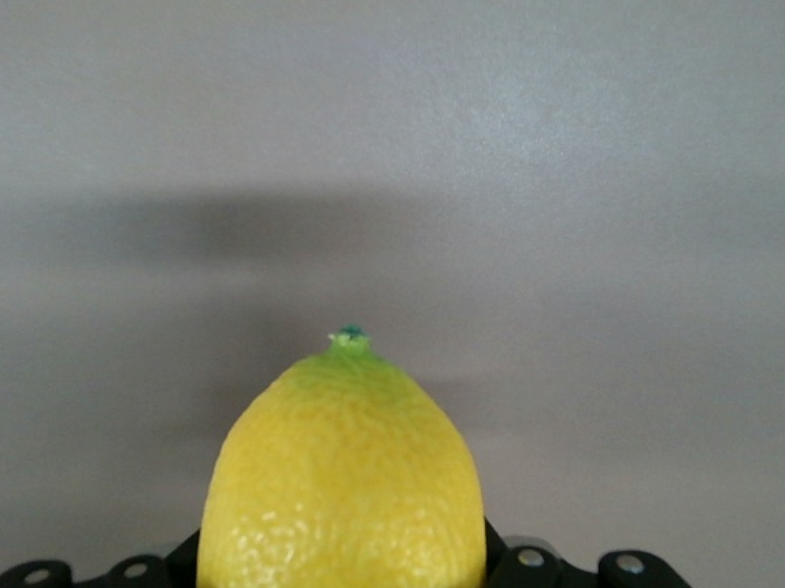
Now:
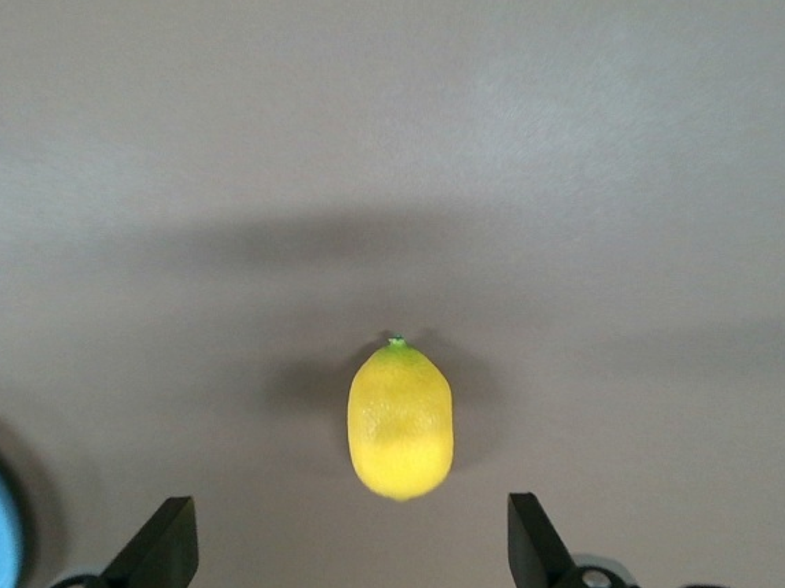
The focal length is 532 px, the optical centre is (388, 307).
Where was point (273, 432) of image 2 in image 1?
[210, 386]
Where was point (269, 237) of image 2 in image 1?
[217, 101]
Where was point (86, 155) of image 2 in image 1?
out of view
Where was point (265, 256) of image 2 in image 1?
[210, 130]
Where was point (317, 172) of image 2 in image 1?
[294, 5]
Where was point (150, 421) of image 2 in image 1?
[29, 366]
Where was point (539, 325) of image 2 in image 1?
[586, 250]
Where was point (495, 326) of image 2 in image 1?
[528, 249]
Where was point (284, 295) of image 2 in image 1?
[235, 189]
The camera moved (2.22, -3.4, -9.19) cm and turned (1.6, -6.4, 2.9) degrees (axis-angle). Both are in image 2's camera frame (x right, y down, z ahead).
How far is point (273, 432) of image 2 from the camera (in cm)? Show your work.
Match in image 1: (210, 386)
Lens distortion: small
Without the rotation = (210, 386) rotated by (-1.6, 6.4, -2.9) degrees = (278, 406)
Shift in y = 406 - 432 = -26 px
Pixels from centre = 406 - 307 = 99 px
Depth = (focal length × move down - pixels from centre × move ahead) / shift = (532 × (-3.4) - 99 × (-9.19)) / (-26) = (-1808.8 - (-909.81)) / (-26) = -898.99 / (-26) = 34.6 cm
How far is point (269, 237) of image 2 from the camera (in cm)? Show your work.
Match in image 1: (217, 101)
Lens distortion: small
Without the rotation = (217, 101) rotated by (-1.6, 6.4, -2.9) degrees = (273, 131)
Shift in y = 131 - 237 = -106 px
Pixels from centre = 131 - 307 = -176 px
Depth = (focal length × move down - pixels from centre × move ahead) / shift = (532 × (-3.4) - (-176) × (-9.19)) / (-106) = (-1808.8 - 1617.44) / (-106) = -3426.24 / (-106) = 32.3 cm
